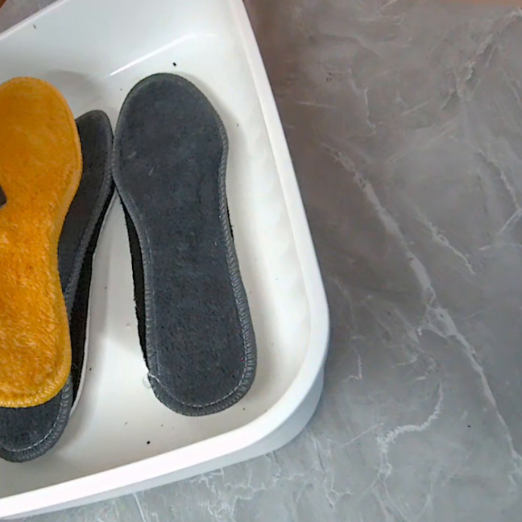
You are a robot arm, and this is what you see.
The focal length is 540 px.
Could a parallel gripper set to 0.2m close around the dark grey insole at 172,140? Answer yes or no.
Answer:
yes
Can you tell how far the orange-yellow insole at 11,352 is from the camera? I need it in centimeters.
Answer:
roughly 27.8cm
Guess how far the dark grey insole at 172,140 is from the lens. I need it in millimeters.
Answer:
roughly 377mm
